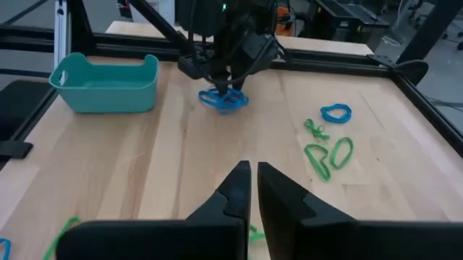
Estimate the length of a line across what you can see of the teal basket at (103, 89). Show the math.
Actual size ≈ 15.1 cm
Opposite edges: (49, 81), (155, 85)
Apparent size = √((155 - 49)² + (85 - 81)²) = 106 px
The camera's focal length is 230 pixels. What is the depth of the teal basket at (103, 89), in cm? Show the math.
Distance = focal length · actual size / apparent size = 230 · 15.1 / 106 = 32.8 cm
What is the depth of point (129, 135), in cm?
36.4
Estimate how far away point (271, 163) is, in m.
0.358
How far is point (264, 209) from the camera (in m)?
0.089
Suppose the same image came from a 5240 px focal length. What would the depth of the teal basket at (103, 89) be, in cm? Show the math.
Distance = focal length · actual size / apparent size = 5240 · 15.1 / 106 = 746.5 cm
